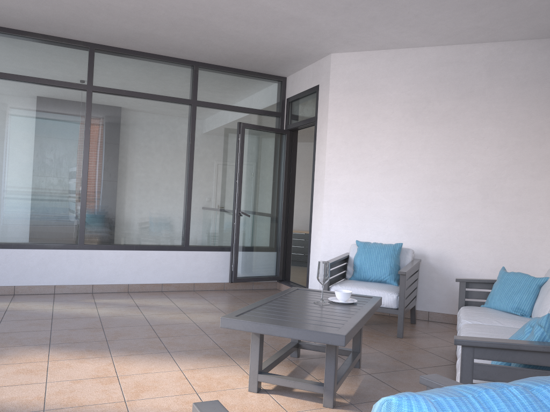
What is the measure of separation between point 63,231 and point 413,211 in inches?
154

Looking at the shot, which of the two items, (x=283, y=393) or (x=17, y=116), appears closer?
(x=283, y=393)

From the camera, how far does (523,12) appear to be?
410cm

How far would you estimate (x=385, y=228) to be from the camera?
5.18 meters

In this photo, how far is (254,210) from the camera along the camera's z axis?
241 inches

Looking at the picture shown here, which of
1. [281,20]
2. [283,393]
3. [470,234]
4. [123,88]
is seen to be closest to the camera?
[283,393]

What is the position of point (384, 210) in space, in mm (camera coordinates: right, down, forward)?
(1196, 44, 5188)

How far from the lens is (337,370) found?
269cm

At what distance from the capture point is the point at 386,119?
17.1 feet

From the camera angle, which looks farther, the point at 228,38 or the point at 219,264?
the point at 219,264

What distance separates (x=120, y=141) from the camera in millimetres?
5680

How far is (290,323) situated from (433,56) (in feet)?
12.0

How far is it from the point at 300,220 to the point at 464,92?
6039mm

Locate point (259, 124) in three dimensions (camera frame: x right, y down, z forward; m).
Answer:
(-0.21, -1.10, 6.40)

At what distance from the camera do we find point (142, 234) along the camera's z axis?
5.80 m

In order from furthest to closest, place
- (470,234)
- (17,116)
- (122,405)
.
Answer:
1. (17,116)
2. (470,234)
3. (122,405)

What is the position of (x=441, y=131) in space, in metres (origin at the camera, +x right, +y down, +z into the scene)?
(1.75, -0.79, 4.99)

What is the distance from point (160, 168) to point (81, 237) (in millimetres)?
1232

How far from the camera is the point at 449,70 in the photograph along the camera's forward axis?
4981mm

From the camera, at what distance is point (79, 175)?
550 cm

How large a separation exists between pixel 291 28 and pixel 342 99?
1.03 m

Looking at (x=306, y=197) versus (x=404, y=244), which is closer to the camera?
(x=404, y=244)

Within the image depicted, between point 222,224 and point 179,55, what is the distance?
2.17 m
